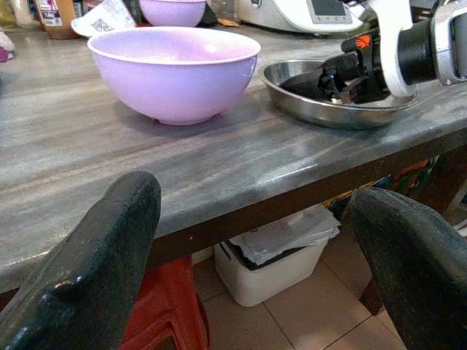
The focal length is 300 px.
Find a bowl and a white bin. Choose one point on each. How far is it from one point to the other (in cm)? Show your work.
Bowl: at (179, 76), depth ≈ 20.8 cm
White bin: at (250, 287), depth ≈ 78.5 cm
Gap in the image plane ≈ 38.1 cm
Depth gap = 78.5 - 20.8 = 57.7 cm
Distance = √(gap in the image plane² + depth gap²) = √(38.1² + 57.7²) = 69.1 cm
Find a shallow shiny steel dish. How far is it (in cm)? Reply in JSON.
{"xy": [365, 116], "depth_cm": 25.8}
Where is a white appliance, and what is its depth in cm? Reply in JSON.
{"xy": [305, 16], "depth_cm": 63.1}
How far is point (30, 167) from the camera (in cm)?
20.2
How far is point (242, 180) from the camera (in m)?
0.205
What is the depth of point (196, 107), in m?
0.237
